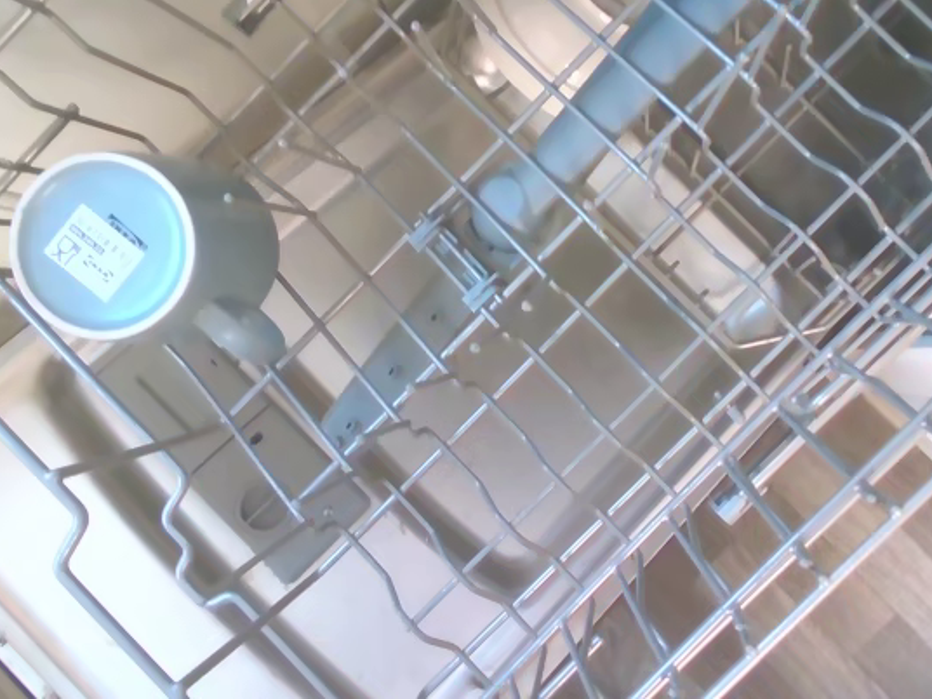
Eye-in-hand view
the white barcode sticker depth estimate ... 42.4 centimeters
the white barcode sticker measured width ... 3.4 centimeters
the mug at (133, 246)_width ... 7.4 centimeters
camera depth of the mug at (133, 246) ... 42.2 centimeters
